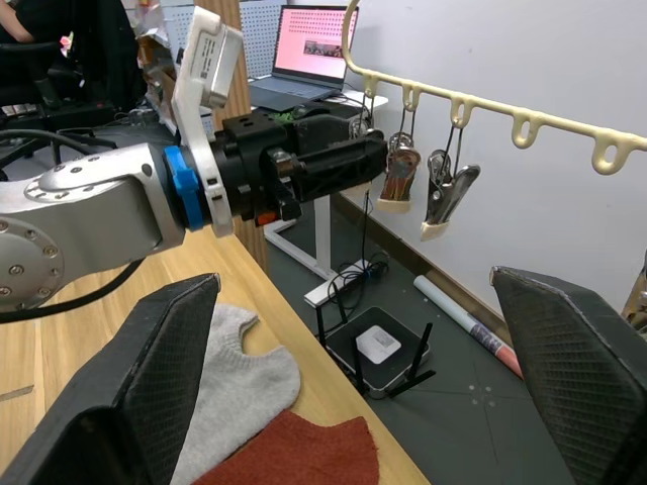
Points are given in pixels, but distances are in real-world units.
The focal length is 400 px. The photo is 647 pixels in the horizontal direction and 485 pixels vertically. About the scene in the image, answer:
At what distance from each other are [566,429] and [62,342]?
1.541ft

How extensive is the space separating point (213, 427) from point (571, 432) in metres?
0.304

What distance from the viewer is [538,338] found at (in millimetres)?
85

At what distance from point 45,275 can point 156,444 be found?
0.547 ft

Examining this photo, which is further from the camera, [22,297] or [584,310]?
[22,297]

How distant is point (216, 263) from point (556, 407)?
0.457 m

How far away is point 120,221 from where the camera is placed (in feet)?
0.658

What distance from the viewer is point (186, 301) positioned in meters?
0.084

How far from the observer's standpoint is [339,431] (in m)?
0.320

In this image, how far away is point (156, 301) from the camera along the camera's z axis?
8.0 cm

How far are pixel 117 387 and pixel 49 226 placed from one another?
161 millimetres

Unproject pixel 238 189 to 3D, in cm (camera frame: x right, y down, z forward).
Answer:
(-4.9, -2.9, 22.5)

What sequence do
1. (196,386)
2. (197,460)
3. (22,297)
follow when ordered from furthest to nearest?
(197,460)
(22,297)
(196,386)

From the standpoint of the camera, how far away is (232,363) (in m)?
0.371

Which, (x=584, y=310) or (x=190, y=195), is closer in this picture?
(x=584, y=310)

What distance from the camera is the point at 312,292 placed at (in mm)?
1448

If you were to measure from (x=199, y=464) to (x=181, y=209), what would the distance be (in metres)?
0.205

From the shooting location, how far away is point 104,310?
0.436m

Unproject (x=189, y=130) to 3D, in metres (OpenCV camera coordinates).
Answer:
(-0.072, -0.058, 0.208)

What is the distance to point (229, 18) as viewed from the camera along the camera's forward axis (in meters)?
0.422

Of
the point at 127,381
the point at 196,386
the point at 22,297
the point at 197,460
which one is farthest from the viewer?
the point at 197,460

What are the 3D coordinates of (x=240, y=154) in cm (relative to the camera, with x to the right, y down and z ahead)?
(-4.8, -4.9, 22.2)
